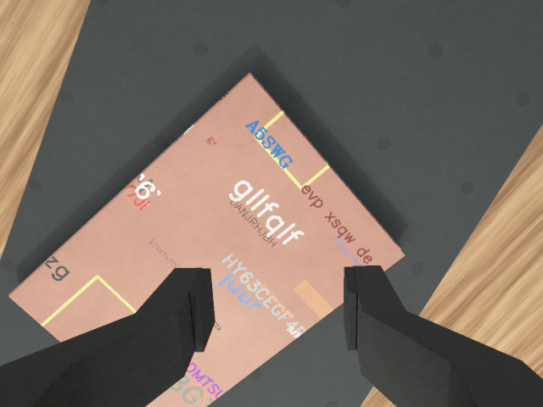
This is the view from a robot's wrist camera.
> the depth at pixel 522,174?
Options: 12.0 cm | 3.1 cm | 23.8 cm | 6.1 cm
23.8 cm
> Camera-to-pixel 225,403 range?
Options: 50.0 cm | 86.3 cm | 149.0 cm | 29.0 cm
29.0 cm
> Need depth of pixel 91,125 from the camera.
Options: 100.1 cm | 24.8 cm | 49.8 cm | 12.3 cm
24.8 cm
> i need the depth for the book at 228,223
Options: 41.0 cm | 68.8 cm | 24.5 cm
24.5 cm
> Work out how far pixel 405,44 is from the book at 228,223.
Options: 13.6 cm | 9.0 cm
13.6 cm
> Work out how far pixel 36,58 is from pixel 451,172.
Options: 46.5 cm | 23.6 cm
23.6 cm
> Say whether pixel 145,153 is located less than 50 cm from the camera that shot this.
Options: Yes | No
Yes
